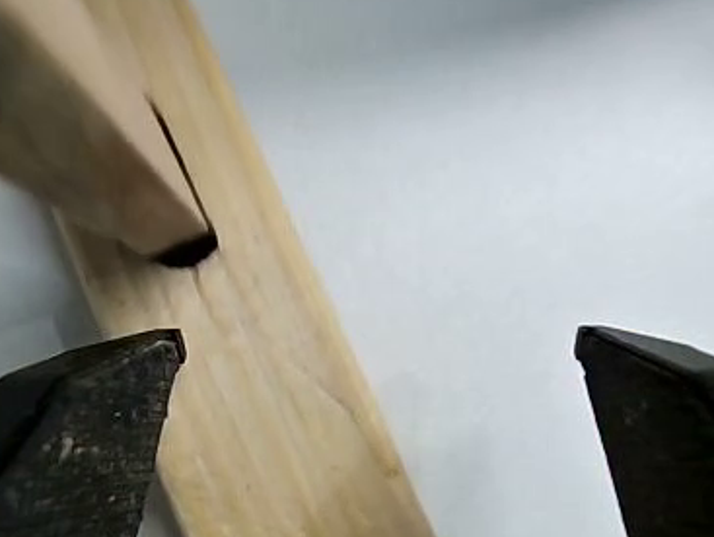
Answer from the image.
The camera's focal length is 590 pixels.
Straight-line distance, pixel (218, 528) to the loose leg @ (285, 444): 17 mm.
The depth of the loose leg @ (285, 444) is 102 mm.
Pixel (341, 263) appears at a camera distance of 123 mm.
The camera sees pixel (30, 271) at a depth of 113 mm.
The image puts pixel (160, 458) at a depth of 99 mm.
From where the picture was taken, pixel (425, 242) is about 128 mm away.
Between pixel (650, 421) and pixel (419, 199), the one lying at greater depth is pixel (419, 199).
The actual distance between pixel (30, 271) and pixel (419, 199) is close to 80 mm.
